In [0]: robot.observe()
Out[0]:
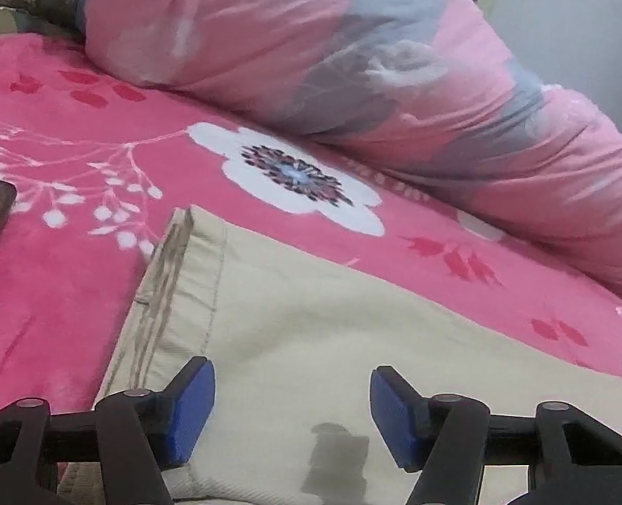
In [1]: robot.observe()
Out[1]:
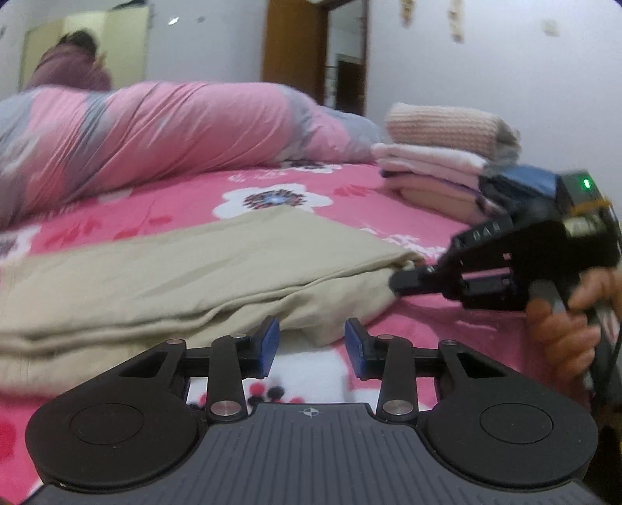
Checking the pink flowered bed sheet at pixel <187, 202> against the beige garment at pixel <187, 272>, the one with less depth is the beige garment.
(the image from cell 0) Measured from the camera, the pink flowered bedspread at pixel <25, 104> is 36 cm away.
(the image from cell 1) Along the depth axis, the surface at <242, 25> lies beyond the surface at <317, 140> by 98 cm.
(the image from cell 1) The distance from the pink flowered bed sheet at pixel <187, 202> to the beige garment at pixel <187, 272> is 34 cm.
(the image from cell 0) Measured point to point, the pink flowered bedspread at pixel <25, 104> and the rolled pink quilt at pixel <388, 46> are 42 cm apart.
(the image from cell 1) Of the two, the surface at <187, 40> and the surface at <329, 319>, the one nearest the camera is the surface at <329, 319>.
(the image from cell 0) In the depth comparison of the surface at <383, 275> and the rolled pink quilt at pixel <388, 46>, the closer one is the surface at <383, 275>.
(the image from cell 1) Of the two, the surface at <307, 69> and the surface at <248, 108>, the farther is the surface at <307, 69>.
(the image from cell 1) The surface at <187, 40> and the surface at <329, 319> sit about 266 cm from each other.
